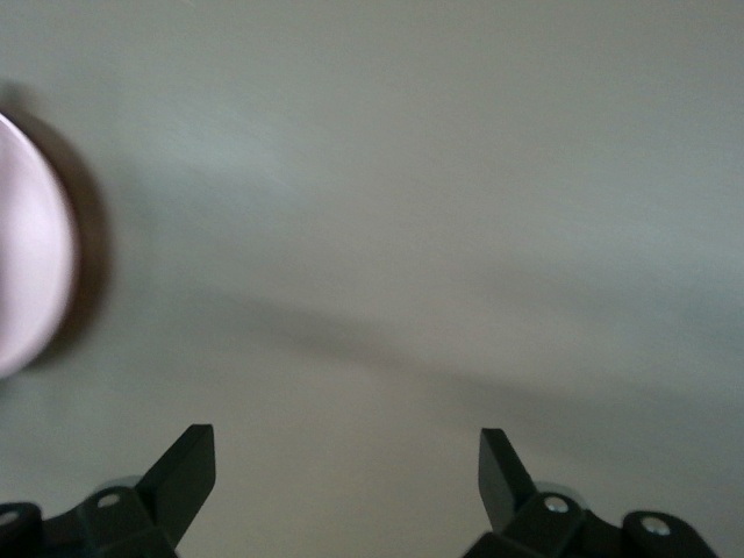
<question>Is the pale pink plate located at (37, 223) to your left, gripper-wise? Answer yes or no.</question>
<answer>yes</answer>
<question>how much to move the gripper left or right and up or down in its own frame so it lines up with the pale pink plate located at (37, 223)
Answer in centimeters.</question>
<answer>Go 22.5 cm left and 9.1 cm up.</answer>
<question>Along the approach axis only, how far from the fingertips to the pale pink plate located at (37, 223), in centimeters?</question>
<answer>About 15.5 cm along the axis.</answer>
